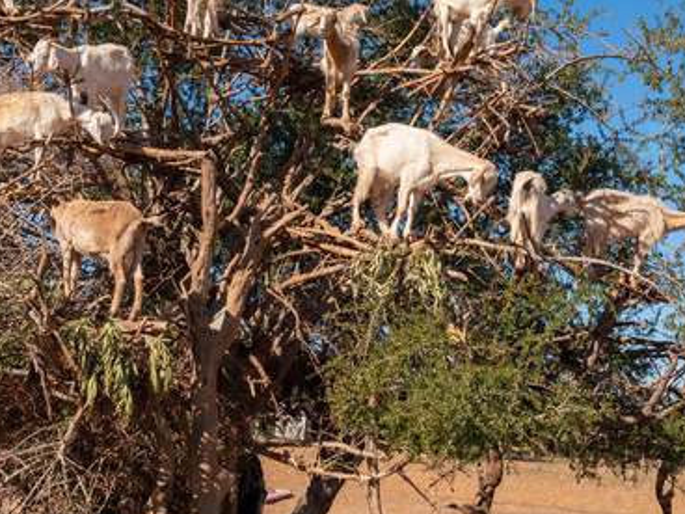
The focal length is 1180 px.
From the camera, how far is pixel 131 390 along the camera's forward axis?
924 centimetres

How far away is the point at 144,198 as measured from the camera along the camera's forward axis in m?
11.0

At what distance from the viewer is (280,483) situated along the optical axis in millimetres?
31190

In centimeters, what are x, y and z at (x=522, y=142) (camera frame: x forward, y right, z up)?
(1202, 185, 118)

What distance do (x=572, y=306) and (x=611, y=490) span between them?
29721mm

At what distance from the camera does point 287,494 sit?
16065 mm

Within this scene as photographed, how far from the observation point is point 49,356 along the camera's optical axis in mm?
8811

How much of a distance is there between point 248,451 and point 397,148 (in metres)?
3.80

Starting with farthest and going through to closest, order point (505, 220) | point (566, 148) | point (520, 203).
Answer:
point (566, 148), point (505, 220), point (520, 203)

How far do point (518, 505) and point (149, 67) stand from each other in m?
23.6

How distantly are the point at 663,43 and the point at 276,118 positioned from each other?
13.0ft

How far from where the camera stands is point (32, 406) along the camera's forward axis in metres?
9.71

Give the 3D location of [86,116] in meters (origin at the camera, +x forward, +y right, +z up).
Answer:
(9.02, -1.91, 1.06)

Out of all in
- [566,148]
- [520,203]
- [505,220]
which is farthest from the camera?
[566,148]

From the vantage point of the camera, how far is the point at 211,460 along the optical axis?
379 inches

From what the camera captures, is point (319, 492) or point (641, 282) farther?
point (319, 492)

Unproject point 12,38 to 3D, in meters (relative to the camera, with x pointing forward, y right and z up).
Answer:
(10.22, -2.80, 1.87)

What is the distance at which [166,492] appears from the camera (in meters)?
10.2

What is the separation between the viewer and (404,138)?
28.4 ft

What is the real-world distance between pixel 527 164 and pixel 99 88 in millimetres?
4976

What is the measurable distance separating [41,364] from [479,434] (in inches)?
127

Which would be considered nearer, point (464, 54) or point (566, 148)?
point (464, 54)

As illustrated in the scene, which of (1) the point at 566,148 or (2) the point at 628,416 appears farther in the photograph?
(1) the point at 566,148
